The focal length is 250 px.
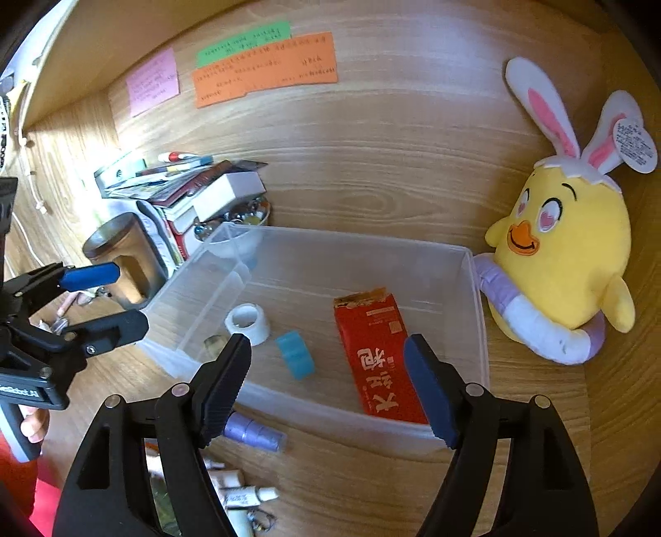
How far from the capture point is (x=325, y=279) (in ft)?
0.895

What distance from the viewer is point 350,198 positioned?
31.1 centimetres

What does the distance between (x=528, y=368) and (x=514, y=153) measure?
0.224 m

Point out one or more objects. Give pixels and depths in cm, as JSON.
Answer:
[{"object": "white roll", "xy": [247, 322], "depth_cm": 23.6}, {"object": "red packet", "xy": [378, 355], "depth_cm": 19.9}]

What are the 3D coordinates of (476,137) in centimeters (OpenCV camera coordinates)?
(15.9, -14.4, 20.9)

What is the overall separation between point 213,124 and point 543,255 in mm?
406

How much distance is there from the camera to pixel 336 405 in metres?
0.186

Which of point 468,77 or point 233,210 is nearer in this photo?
point 468,77

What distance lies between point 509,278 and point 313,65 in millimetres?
284

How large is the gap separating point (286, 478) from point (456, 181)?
0.329 m

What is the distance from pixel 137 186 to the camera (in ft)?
0.871

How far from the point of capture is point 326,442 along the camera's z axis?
16.4cm

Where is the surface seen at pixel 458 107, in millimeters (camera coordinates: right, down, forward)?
(136, -171, 195)

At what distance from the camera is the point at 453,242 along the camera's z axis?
0.300 m

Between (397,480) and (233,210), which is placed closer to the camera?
(397,480)

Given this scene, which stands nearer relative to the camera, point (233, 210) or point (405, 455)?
point (405, 455)

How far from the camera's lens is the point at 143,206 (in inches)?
9.99

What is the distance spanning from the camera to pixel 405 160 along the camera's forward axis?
257 mm
